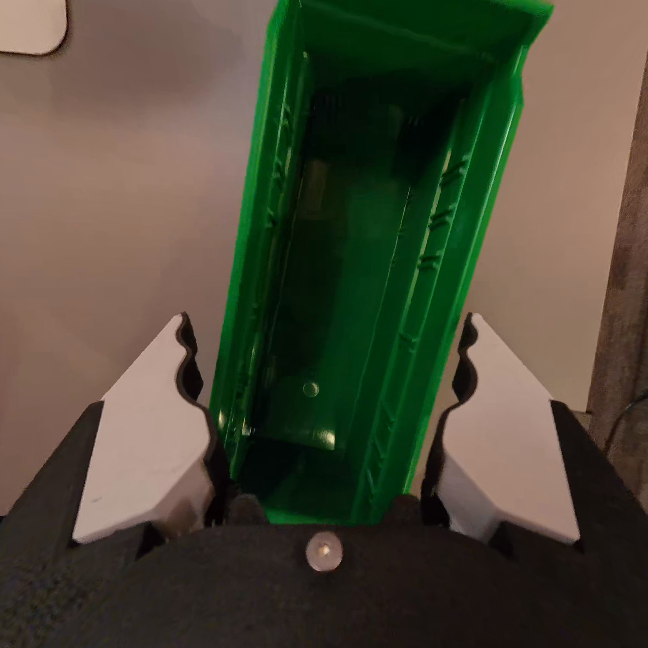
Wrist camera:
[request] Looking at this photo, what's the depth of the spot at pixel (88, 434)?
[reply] Depth: 7.2 cm.
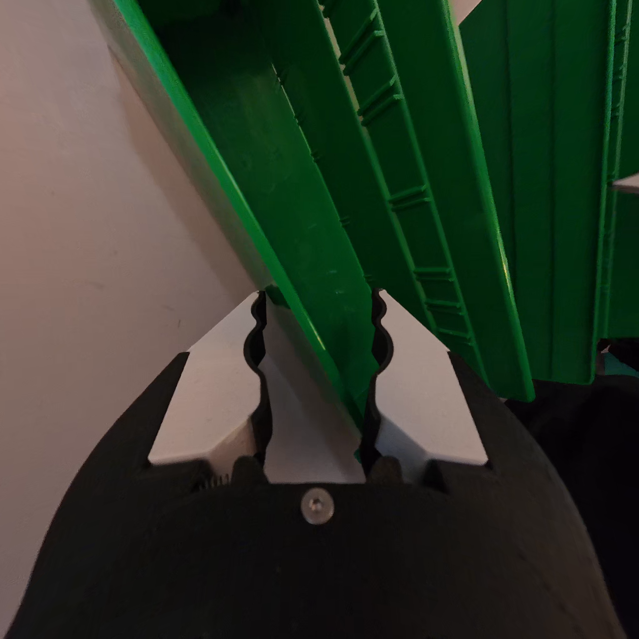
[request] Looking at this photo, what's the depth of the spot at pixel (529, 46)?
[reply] Depth: 16.9 cm.
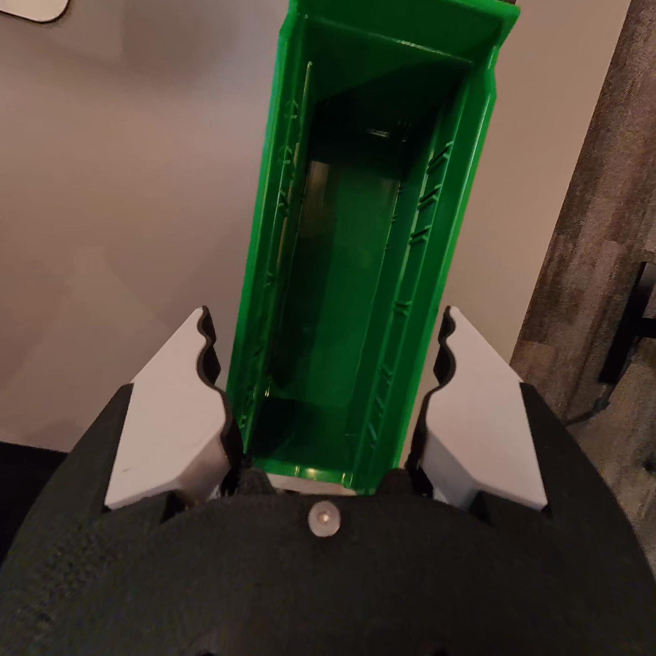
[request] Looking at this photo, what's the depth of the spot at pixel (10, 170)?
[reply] Depth: 28.5 cm.
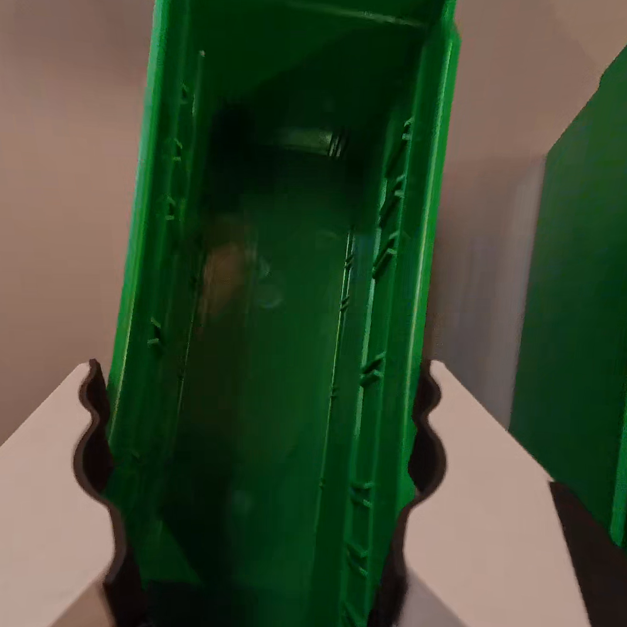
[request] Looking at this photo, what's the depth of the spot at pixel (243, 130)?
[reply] Depth: 25.3 cm.
